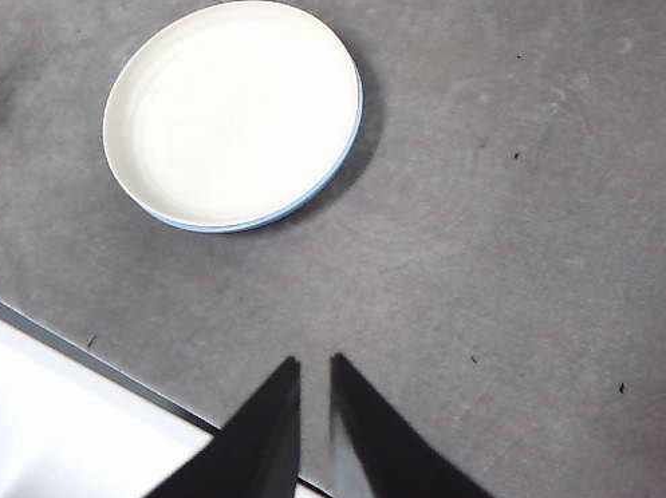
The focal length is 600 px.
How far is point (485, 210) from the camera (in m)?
0.408
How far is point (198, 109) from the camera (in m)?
0.501
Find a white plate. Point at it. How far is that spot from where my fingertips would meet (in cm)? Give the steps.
Where the fingertips would meet: at (317, 376), depth: about 12.3 cm
White plate: at (235, 109), depth: about 49.1 cm
Ahead = object depth - fingertip depth = 49.1 - 12.3 = 36.8 cm
Right of the fingertips: about -6.4 cm
Down from the fingertips: about -12.9 cm
Straight-line distance = sqrt(ahead^2 + right^2 + down^2) = sqrt(36.8^2 + (-6.4)^2 + (-12.9)^2) = 39.5 cm
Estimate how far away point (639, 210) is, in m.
0.384
